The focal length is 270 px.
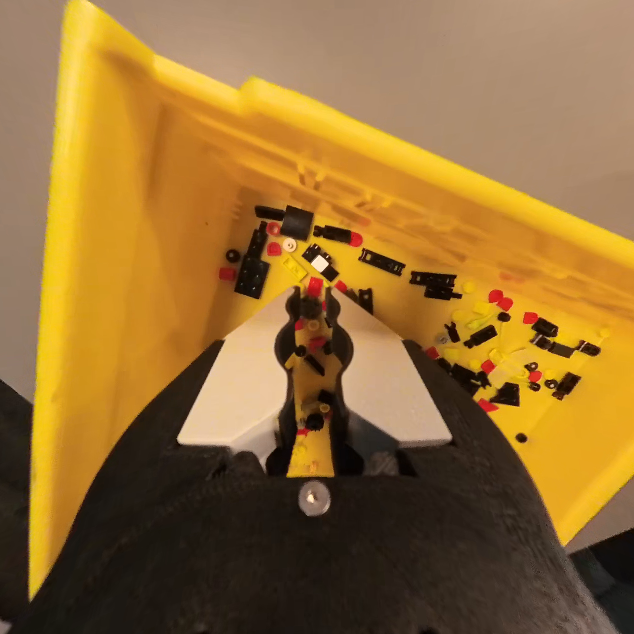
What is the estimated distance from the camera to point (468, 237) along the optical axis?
9.5 centimetres

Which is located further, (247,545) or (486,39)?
(486,39)

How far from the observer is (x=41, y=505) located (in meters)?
0.09

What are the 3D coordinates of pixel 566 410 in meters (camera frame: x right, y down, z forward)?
(0.182, 0.068, 0.193)

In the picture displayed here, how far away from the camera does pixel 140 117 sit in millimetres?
68

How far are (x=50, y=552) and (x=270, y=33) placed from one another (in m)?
0.24

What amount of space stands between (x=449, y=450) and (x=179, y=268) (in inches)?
4.61

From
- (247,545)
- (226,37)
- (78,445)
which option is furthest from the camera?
(226,37)

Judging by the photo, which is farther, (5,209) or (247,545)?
(5,209)

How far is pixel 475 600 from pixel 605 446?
0.691 feet

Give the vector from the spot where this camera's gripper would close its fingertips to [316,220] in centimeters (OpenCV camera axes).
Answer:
(0.0, -4.1, 0.4)

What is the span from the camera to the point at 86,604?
0.127ft

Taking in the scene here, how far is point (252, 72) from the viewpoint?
0.14 metres

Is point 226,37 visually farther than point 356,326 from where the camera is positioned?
Yes

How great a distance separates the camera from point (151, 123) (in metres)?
0.07

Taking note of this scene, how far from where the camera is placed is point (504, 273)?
0.13 m

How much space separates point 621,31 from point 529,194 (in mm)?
81

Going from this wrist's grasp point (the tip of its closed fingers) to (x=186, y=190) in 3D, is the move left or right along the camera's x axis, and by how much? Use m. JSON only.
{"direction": "left", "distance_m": 0.049}

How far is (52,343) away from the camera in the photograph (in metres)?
0.07

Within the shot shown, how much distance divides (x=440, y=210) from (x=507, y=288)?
0.12 m

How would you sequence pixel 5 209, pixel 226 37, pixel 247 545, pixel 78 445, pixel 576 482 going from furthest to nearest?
pixel 576 482, pixel 5 209, pixel 226 37, pixel 78 445, pixel 247 545

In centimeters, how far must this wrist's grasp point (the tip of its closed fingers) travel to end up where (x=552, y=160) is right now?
15.5

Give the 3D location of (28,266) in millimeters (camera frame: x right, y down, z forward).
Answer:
(-176, -31, 162)

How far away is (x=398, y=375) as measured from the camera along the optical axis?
0.08 metres

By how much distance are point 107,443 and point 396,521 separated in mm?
118

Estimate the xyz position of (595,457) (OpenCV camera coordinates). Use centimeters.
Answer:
(18.0, 9.1, 17.2)

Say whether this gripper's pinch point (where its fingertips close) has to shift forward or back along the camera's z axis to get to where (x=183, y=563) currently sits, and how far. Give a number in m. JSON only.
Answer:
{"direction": "back", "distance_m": 0.110}
